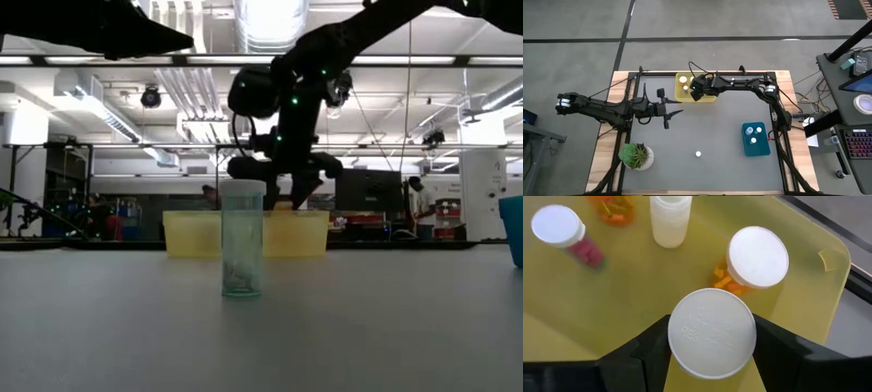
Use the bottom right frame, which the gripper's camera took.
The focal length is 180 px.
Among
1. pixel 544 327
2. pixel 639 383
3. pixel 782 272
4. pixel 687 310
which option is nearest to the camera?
pixel 639 383

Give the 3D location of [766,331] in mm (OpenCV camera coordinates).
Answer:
(34, 18, 84)

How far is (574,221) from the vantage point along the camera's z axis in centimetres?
11.2

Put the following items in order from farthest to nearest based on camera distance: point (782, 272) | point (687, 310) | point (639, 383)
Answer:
point (782, 272)
point (687, 310)
point (639, 383)

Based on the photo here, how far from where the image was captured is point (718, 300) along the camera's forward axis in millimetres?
94

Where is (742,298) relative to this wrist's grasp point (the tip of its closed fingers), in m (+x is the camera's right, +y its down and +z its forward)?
(0.038, -0.013, 0.074)

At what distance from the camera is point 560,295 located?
0.506 feet

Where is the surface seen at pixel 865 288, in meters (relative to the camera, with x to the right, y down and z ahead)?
(0.200, -0.005, 0.207)

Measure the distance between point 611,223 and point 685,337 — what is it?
0.146m

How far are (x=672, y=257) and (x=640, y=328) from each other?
76 mm

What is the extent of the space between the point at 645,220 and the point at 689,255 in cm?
5.8

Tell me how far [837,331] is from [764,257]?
0.153 m

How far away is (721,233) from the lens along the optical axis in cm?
19.4

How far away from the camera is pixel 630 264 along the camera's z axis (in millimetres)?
172

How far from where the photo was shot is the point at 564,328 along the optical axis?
0.149 meters

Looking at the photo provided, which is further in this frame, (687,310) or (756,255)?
(756,255)

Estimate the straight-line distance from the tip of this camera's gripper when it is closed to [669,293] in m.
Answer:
0.076

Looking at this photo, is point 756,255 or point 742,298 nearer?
point 756,255

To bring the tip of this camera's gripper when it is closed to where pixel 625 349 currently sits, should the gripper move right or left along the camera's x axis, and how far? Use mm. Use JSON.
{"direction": "left", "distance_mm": 37}

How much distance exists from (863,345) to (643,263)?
262 mm

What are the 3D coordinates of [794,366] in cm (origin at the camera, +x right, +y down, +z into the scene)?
(3.6, 2.7, 6.5)

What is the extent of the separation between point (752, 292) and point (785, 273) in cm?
6.5

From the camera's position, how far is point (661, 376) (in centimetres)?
8.1

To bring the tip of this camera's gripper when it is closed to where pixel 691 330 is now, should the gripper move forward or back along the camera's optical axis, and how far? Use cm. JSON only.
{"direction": "back", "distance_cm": 2.0}

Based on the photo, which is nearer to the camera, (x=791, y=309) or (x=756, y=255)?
(x=756, y=255)

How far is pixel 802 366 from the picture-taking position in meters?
0.060

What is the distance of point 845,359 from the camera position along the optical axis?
4.6cm
